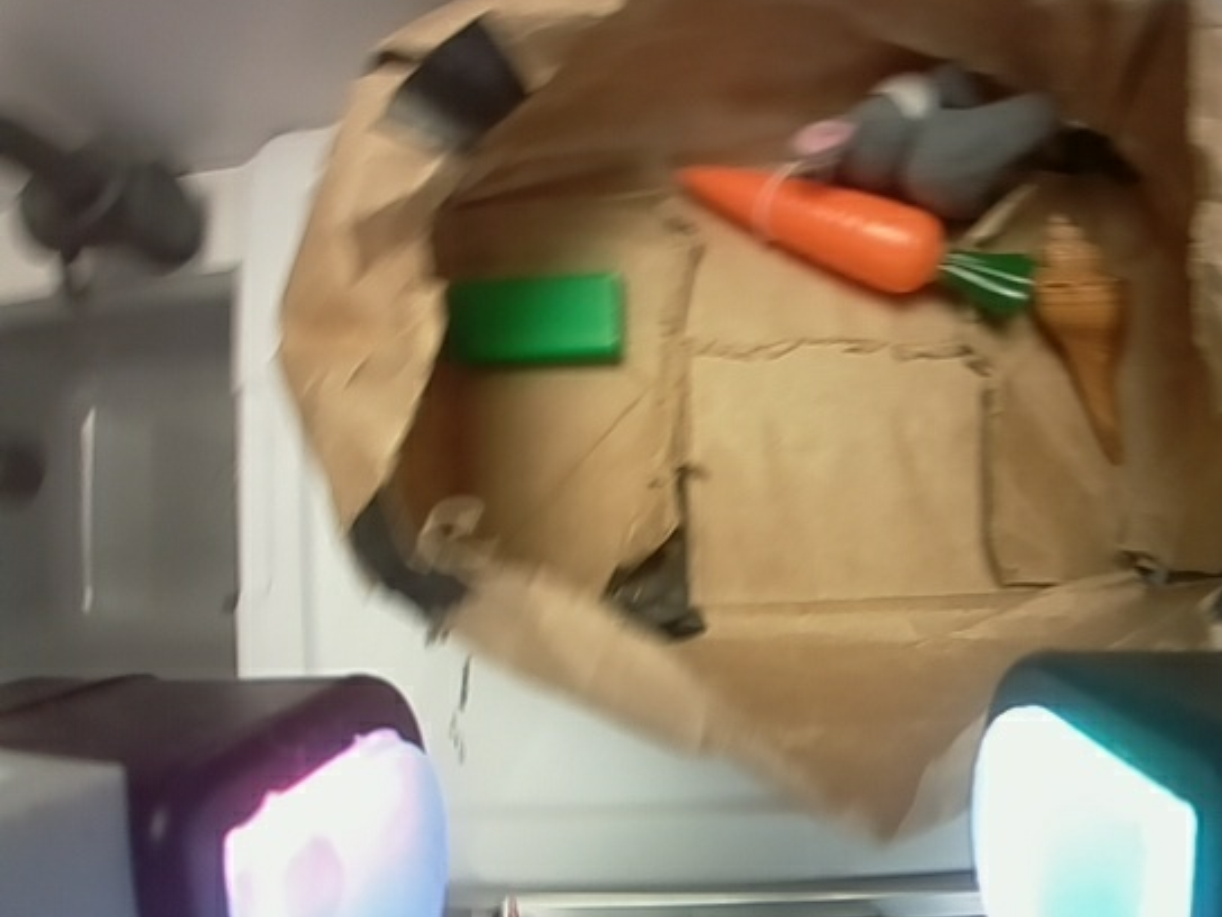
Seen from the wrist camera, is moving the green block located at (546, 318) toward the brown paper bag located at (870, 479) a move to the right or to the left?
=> Right.
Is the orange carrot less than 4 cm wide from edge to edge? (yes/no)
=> Yes.
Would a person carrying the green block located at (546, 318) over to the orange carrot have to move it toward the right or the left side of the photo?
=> Right.
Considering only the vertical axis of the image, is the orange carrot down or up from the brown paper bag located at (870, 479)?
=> Up.
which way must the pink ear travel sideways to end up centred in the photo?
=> Left.
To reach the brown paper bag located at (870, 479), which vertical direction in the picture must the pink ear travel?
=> Down.
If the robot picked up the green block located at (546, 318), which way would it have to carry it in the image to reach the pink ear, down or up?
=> Up.
